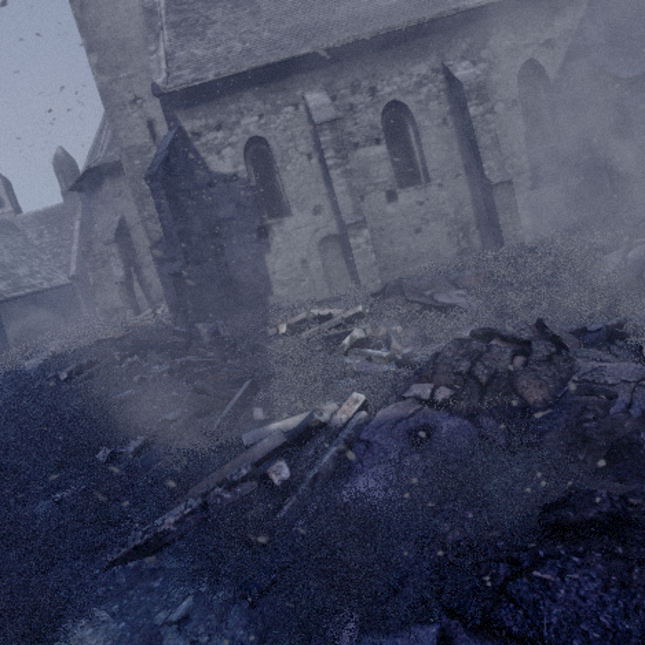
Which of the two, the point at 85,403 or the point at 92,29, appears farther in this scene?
the point at 92,29

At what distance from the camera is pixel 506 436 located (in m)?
3.94

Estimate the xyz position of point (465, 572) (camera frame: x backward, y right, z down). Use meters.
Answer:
(-2.78, 0.85, 1.49)

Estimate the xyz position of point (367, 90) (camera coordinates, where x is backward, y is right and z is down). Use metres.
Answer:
(-12.87, 1.35, -7.03)

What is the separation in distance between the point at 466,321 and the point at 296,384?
3.09 meters

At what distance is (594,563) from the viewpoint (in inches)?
96.6

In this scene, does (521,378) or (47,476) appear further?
(47,476)

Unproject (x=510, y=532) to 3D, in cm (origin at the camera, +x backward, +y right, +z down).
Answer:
(-280, 113, 126)

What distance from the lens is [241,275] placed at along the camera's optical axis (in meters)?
13.8

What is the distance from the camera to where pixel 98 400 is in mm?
8569

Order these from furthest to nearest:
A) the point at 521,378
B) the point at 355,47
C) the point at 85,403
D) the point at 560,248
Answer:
the point at 355,47 > the point at 560,248 > the point at 85,403 > the point at 521,378

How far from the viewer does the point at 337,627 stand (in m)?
2.67

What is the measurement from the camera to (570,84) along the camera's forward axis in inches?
523

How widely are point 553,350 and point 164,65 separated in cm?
1327

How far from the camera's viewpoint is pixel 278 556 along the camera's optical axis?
3.34 meters

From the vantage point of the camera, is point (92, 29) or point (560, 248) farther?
point (92, 29)

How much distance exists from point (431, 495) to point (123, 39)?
17.2m

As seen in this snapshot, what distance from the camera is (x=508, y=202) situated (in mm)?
12513

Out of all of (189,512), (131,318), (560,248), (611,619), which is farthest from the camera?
(131,318)

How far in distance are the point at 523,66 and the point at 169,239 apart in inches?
475

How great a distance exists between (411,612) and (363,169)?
40.8ft

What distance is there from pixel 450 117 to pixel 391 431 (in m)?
12.1

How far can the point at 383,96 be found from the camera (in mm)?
12944
